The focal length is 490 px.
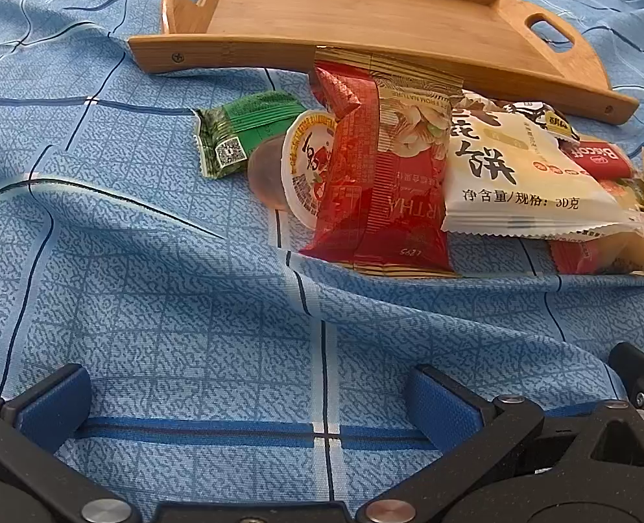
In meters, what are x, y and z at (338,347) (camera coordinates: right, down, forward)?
(0.006, 0.028, 0.159)

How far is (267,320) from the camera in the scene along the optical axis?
16.0 cm

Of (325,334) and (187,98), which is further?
(187,98)

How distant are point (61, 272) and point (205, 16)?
0.26 m

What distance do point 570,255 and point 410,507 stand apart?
0.17 meters

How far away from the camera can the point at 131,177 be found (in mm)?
208

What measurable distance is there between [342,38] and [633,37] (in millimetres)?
465

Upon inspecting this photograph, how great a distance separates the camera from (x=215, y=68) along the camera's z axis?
28.3 cm

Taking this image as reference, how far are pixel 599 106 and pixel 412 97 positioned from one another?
237mm

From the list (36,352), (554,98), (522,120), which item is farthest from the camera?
(554,98)

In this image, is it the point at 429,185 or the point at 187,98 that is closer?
the point at 429,185

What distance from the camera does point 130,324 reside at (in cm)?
15.2

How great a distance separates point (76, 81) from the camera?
26.2 centimetres

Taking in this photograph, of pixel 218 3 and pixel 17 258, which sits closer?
pixel 17 258

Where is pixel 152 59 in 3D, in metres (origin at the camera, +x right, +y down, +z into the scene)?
(-0.105, -0.129, 0.275)

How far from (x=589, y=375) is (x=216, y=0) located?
39.5 cm

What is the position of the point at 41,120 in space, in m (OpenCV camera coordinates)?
(-0.156, -0.081, 0.233)

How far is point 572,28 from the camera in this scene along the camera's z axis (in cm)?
38.0

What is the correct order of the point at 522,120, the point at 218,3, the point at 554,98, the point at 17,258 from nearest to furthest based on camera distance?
the point at 17,258 < the point at 522,120 < the point at 554,98 < the point at 218,3

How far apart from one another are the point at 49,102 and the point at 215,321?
7.67 inches

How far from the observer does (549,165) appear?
0.690 ft

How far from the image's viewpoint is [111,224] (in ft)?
0.54

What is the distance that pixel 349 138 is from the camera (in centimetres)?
17.4
